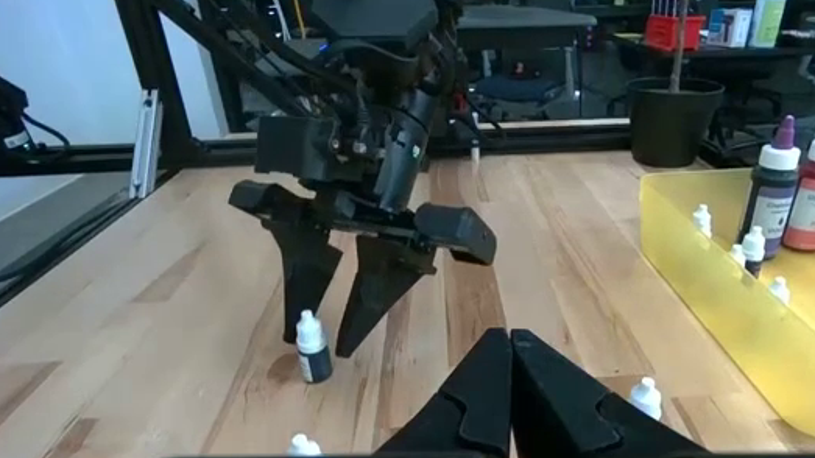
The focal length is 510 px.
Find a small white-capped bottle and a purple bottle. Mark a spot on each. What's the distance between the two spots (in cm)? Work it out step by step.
Small white-capped bottle: at (645, 394), depth: about 25.1 cm
Purple bottle: at (776, 172), depth: about 40.9 cm
Offset across the image: about 21.6 cm
Depth offset = 40.9 - 25.1 = 15.8 cm
Distance = sqrt(offset across the image^2 + depth offset^2) = sqrt(21.6^2 + 15.8^2) = 26.8 cm
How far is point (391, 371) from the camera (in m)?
0.332
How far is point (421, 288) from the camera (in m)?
0.420
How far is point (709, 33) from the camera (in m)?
2.147
